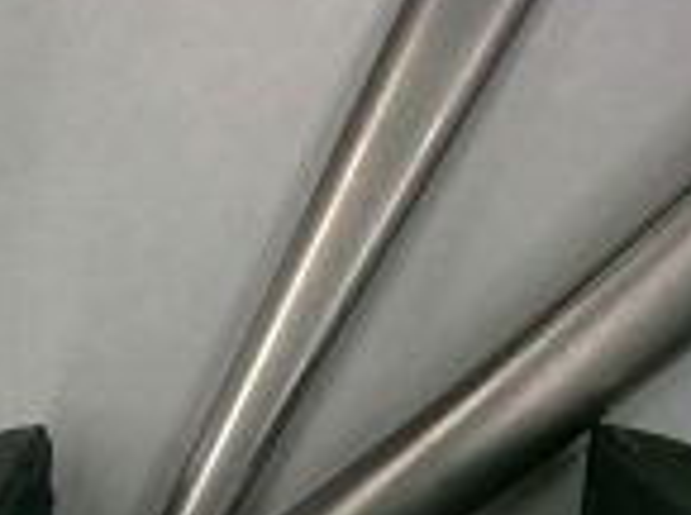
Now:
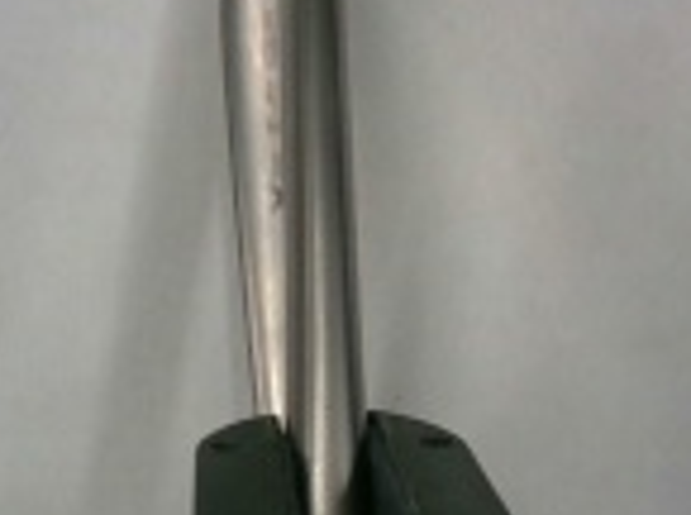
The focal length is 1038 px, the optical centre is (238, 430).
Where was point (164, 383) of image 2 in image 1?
[24, 191]
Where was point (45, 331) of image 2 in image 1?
out of view
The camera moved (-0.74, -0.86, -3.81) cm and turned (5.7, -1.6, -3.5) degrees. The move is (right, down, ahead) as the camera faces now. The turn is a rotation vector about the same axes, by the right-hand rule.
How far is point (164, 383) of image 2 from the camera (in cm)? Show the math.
Same point in image 1: (24, 191)
Lens distortion: small
Corrected for the turn = (24, 191) rotated by (-5.7, 1.6, 3.5) degrees = (69, 287)
Disparity in y = 287 - 383 = -96 px
Pixels from centre = 287 - 430 = -143 px
Depth = (focal length × move down - pixels from centre × move ahead) / disparity = (1038 × (-0.86) - (-143) × (-3.81)) / (-96) = (-892.68 - 544.83) / (-96) = -1437.51 / (-96) = 15.0 cm
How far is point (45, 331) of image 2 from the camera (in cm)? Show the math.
Same point in image 1: out of view, so can't triangulate
Depth ≈ 15.0 cm
